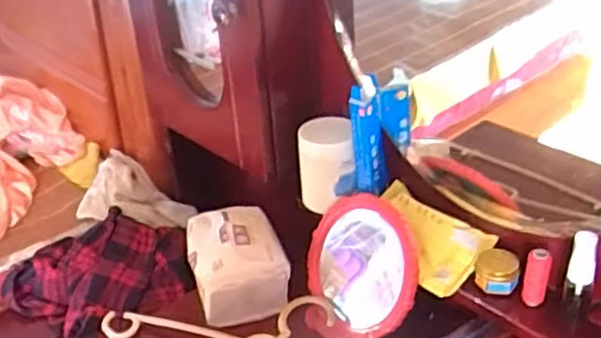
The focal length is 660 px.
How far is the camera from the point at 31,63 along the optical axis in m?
1.312

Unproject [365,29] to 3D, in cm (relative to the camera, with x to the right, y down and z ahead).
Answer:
(16.1, -34.3, 162.9)

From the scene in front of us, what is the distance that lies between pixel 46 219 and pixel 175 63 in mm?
380

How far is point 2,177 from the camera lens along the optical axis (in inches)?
44.18

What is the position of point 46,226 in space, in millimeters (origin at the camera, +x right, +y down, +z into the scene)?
(-394, 89, 1050)

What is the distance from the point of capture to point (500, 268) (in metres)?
0.610

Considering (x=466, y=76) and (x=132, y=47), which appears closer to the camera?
(x=132, y=47)

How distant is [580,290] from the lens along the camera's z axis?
1.803 ft

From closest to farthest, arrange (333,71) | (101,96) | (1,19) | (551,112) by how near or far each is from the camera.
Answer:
(333,71) → (101,96) → (1,19) → (551,112)

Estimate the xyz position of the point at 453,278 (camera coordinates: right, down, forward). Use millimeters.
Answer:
(146, 103, 626)

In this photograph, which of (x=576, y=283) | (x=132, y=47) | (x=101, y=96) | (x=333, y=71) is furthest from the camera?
(x=101, y=96)

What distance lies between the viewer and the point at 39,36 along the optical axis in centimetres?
122.4

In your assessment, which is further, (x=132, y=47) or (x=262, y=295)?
(x=132, y=47)

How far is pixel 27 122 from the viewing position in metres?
1.165

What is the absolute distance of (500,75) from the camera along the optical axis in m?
1.591

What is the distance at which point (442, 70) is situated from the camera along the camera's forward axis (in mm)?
1502

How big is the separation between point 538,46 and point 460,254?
1.085 metres

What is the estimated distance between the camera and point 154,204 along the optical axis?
102.7 centimetres

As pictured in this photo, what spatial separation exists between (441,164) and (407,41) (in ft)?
2.922

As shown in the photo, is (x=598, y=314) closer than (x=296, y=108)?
Yes

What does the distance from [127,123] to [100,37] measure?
139 mm

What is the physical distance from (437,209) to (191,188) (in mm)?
467

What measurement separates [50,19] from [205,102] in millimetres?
461
